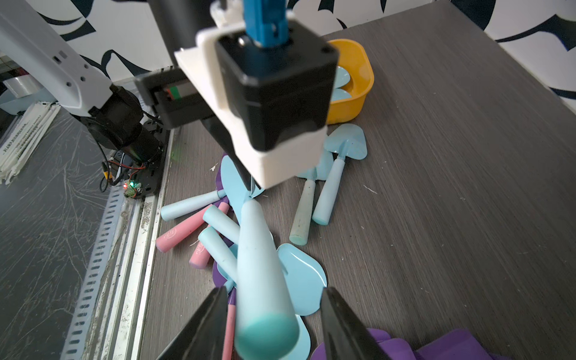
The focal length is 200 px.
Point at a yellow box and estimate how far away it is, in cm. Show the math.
Position in the image: (345, 109)
Edge pixels: (349, 120), (351, 40)
Apparent span = √((351 - 349)² + (120 - 40)²) = 80 px
Actual span ≈ 15.2 cm
Depth = focal length · actual span / apparent span = 200 · 15.2 / 80 = 38.0 cm
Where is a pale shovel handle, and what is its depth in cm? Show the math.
Position in the image: (301, 225)
Edge pixels: (297, 244), (310, 179)
Apparent span = √((310 - 297)² + (244 - 179)²) = 66 px
Actual span ≈ 10.2 cm
Depth = focal length · actual span / apparent span = 200 · 10.2 / 66 = 30.9 cm
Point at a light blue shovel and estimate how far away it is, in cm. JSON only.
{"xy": [345, 141], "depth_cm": 33.9}
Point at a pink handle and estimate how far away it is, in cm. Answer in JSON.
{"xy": [201, 256], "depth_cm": 29.6}
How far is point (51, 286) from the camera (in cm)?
35.9
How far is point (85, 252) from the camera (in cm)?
37.6
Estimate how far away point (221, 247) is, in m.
0.29
